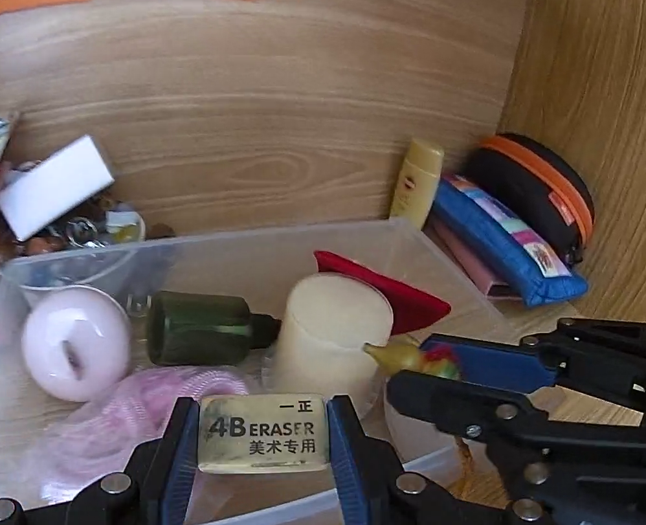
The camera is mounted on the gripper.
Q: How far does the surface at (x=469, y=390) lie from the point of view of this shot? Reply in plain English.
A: Around 12.1 cm.
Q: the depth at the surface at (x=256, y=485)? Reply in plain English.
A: The surface at (x=256, y=485) sits about 17.3 cm away.
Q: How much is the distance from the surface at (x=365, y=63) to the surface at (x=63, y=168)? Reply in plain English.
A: About 26.6 cm.
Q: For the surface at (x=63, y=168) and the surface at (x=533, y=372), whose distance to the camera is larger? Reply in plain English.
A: The surface at (x=63, y=168), I'd say.
